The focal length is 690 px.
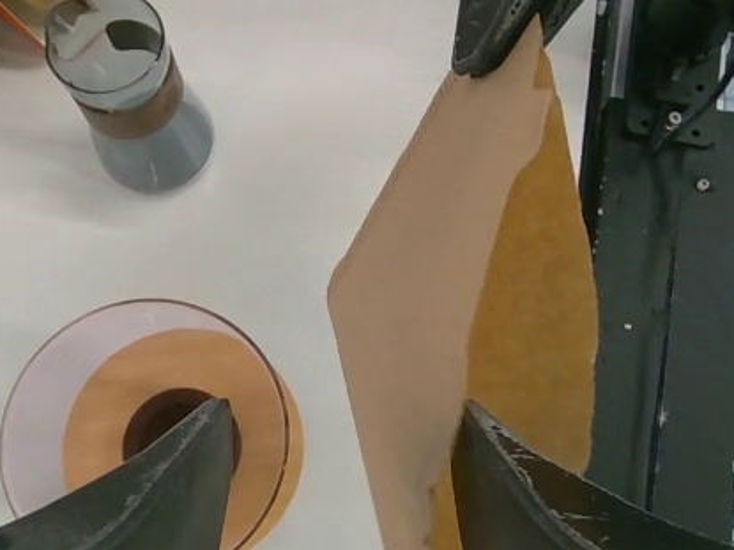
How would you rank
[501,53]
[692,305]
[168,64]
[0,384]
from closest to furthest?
[501,53], [168,64], [0,384], [692,305]

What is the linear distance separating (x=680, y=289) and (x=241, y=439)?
35.4 cm

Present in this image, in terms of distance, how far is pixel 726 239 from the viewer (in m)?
0.531

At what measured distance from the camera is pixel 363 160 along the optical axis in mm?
544

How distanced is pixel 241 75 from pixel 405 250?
0.440 m

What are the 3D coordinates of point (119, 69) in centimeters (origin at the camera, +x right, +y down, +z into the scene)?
(-15.3, -12.6, 43.1)

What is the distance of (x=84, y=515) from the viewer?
82mm

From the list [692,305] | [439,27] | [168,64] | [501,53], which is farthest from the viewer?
[439,27]

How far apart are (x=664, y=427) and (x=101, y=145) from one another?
0.446 meters

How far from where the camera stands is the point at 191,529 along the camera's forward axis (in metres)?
0.108

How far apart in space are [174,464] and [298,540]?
0.388m

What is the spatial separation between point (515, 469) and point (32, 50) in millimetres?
586

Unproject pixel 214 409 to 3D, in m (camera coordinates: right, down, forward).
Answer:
(-0.031, 0.027, 0.137)

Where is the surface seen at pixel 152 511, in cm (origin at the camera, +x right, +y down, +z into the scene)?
(-2.8, 3.1, 8.6)

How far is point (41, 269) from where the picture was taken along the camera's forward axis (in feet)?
1.667

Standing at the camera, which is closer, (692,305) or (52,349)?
(52,349)

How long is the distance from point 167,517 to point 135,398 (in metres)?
0.265

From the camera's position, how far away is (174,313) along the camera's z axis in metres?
0.324

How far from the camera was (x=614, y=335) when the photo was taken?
0.509m

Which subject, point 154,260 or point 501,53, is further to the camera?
point 154,260

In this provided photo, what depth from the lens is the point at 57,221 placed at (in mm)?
520

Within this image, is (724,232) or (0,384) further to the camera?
(724,232)

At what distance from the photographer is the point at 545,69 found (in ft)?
0.449
